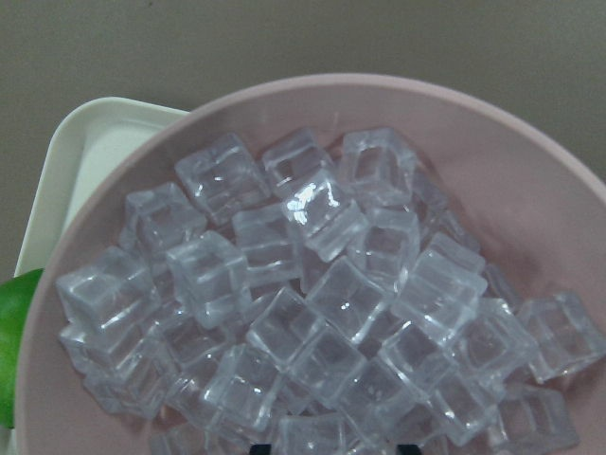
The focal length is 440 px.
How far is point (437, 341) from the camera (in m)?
0.154
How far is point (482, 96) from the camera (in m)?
0.226
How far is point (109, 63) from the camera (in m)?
0.248
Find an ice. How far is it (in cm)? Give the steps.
Pixel: (222, 179)
Opposite edges: (191, 197), (254, 162)
Size in the image = sqrt((254 - 191)^2 + (197 - 162)^2) = 72 px
Physical size: about 2.5 cm
Depth = focal length * physical size / size in the image = 440 * 2.5 / 72 = 15.3 cm
